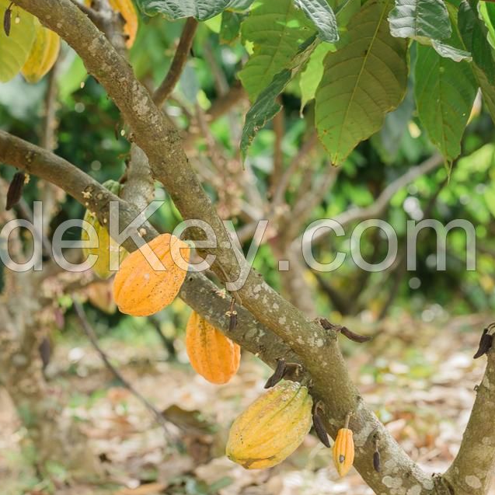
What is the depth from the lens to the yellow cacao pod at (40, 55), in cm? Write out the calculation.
Edge pixels: (47, 28), (32, 83)
True size parallel to the image plane ≈ 10.5 cm
Size in pixels = √((47 − 32)² + (83 − 28)²) = 57 px
Focal length ≈ 750 px
Distance from the camera = focal length × true size ÷ size in pixels = 750 × 10.5 ÷ 57 = 138.2 cm
